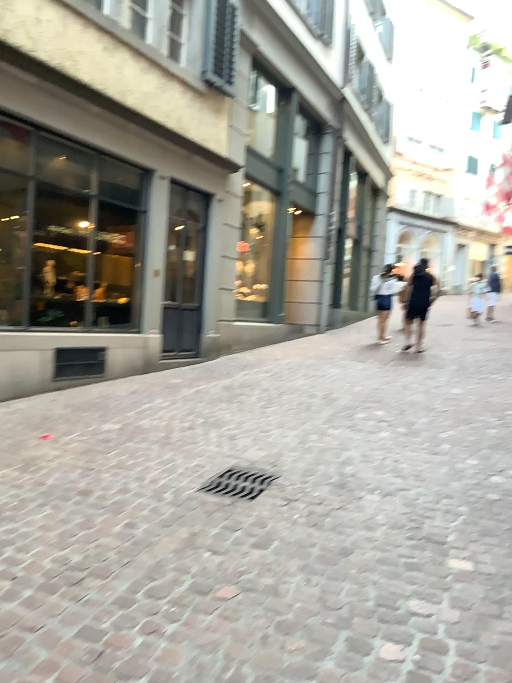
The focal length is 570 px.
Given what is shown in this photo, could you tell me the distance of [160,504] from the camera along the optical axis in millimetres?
3115

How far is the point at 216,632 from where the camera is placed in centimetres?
203

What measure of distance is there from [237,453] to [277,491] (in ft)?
2.36

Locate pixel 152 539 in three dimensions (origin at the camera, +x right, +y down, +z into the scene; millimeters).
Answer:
(-492, 979, 2717)

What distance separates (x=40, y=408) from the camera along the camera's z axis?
491cm

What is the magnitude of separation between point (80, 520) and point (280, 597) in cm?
117

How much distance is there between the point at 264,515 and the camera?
301 cm

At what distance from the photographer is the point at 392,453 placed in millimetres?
4102

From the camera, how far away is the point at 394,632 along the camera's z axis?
2.05 meters

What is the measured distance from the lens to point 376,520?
9.78 feet

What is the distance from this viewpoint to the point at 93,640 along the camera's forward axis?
6.49ft

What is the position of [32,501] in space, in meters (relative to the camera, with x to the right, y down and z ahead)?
(-1.20, 0.90, 3.06)

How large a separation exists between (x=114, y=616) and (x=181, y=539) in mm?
635

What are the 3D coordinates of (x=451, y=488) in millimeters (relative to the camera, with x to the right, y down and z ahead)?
(1202, 947, 3490)

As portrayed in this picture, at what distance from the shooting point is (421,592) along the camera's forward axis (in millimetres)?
2314
